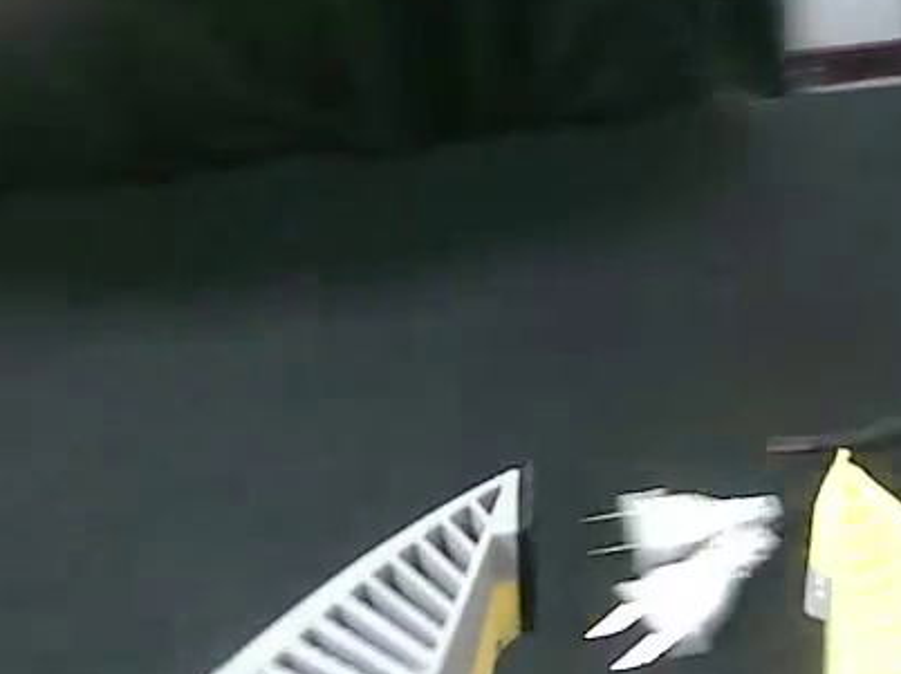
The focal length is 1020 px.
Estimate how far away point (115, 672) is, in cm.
29.6
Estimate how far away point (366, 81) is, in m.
0.46
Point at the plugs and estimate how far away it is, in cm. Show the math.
Location: (684, 563)
Edge pixels: (679, 656), (689, 493)
Size in pixels = √((689 − 679)² + (656 − 493)²) = 163 px
Physical size ≈ 4.9 cm
Distance from the camera = focal length × physical size / size in pixels = 1020 × 4.9 / 163 = 30.7 cm
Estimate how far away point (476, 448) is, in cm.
34.5
